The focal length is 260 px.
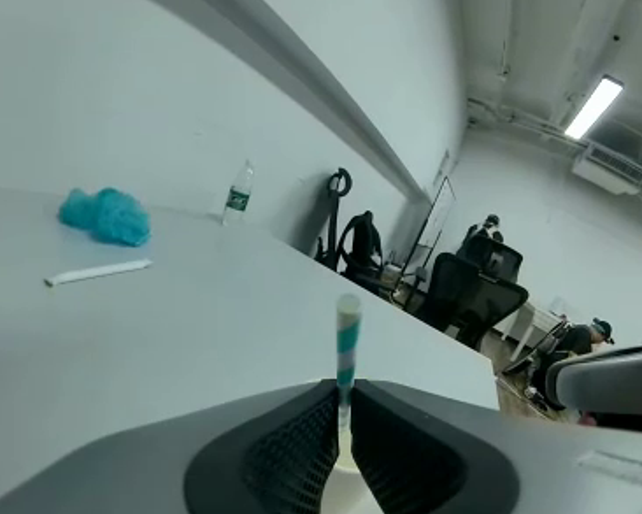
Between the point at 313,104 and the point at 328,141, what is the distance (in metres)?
0.281

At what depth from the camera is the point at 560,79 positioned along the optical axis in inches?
77.84

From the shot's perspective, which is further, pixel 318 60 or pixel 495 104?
pixel 495 104

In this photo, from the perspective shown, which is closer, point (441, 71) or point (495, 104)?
point (441, 71)

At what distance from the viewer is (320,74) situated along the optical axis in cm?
109.2

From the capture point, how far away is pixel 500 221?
365.6cm

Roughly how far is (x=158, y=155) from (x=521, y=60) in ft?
11.776

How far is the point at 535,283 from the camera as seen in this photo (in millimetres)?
3368

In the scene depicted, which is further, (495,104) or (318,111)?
(495,104)

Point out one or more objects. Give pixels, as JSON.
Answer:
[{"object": "straw", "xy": [344, 337]}]

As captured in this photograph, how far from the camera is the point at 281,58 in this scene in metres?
0.968

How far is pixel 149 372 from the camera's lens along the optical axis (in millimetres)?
230

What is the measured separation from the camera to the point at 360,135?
1749mm

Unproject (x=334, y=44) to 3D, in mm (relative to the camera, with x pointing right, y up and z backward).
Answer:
(45, 923, -971)

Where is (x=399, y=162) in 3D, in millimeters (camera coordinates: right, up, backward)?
(692, 855, -2236)

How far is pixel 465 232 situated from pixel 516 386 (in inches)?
99.48

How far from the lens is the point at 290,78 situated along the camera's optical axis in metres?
1.065

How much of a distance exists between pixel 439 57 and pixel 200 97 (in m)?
2.156
